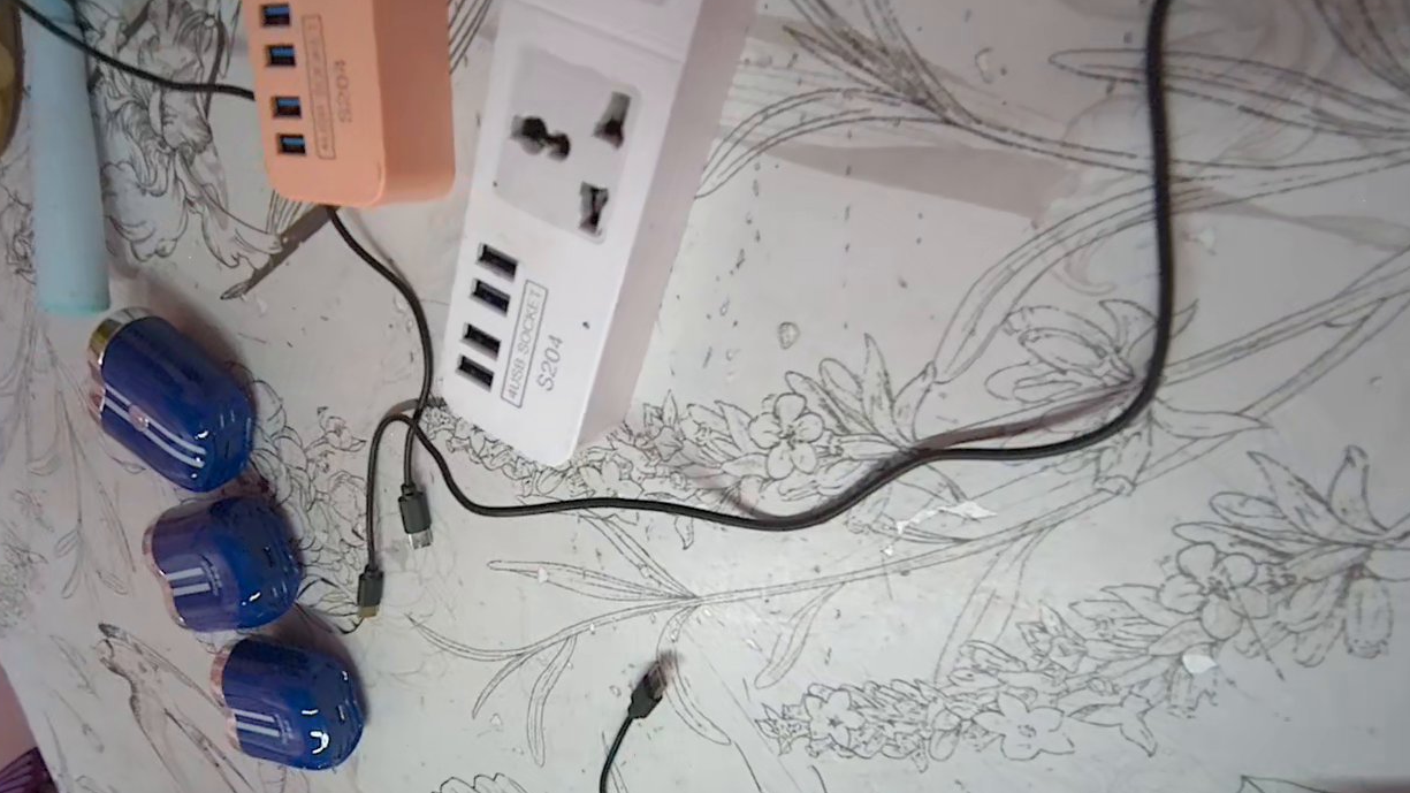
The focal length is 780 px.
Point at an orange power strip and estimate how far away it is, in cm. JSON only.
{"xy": [347, 18], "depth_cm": 20.4}
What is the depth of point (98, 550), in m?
0.443
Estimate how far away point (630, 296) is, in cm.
19.8
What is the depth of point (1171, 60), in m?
0.151
